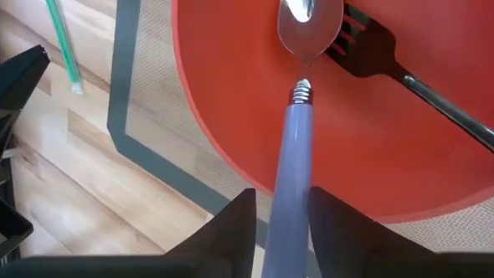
If you kept only the pixel columns with index below width / 2, would the fork @ (428, 88) still be visible?
no
A point one quarter of the way from the fork @ (428, 88) toward the spoon @ (291, 167) lies on which side of the fork @ (428, 88), right or left?
left
